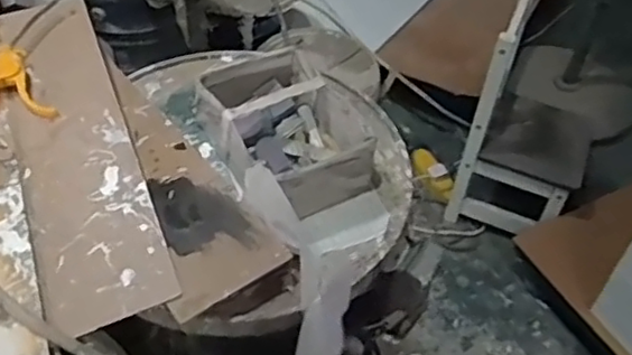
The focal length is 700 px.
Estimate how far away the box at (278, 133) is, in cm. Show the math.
Edge pixels: (197, 103), (373, 103)
Physical span ≈ 19.6 cm
Span in the image = 373 - 197 = 176 px
Depth = focal length * physical span / span in the image = 700 * 19.6 / 176 = 78.0 cm
